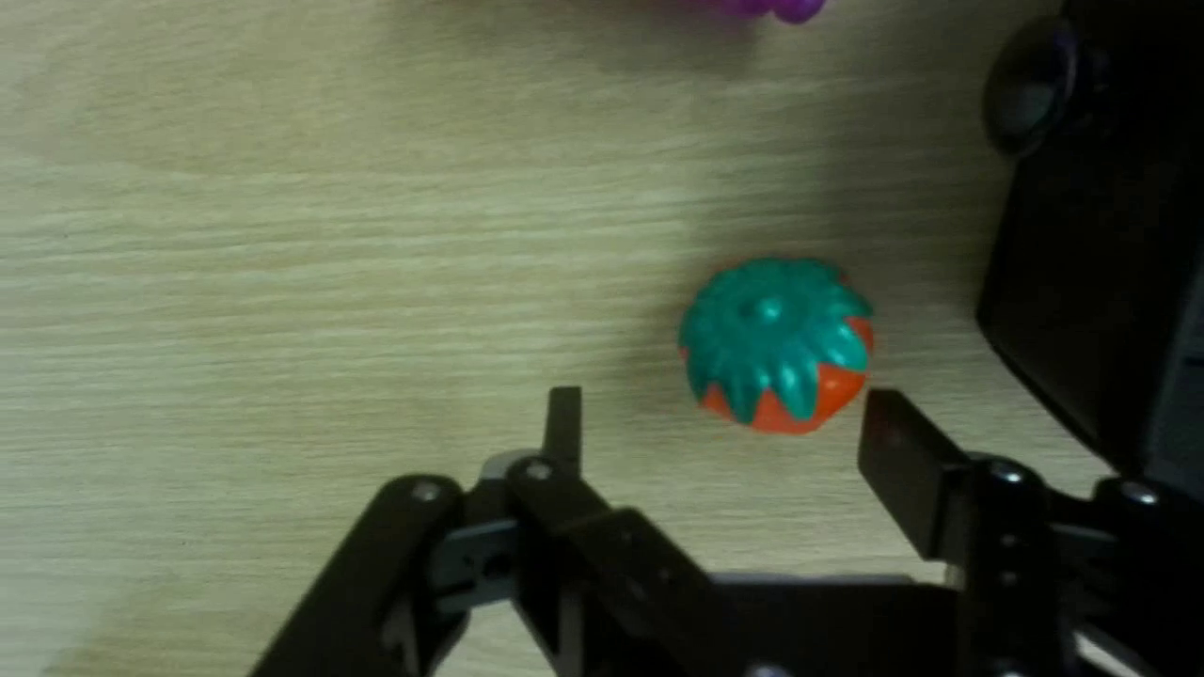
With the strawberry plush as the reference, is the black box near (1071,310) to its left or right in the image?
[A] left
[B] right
[B] right
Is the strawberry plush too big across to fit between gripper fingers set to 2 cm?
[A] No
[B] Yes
[B] Yes
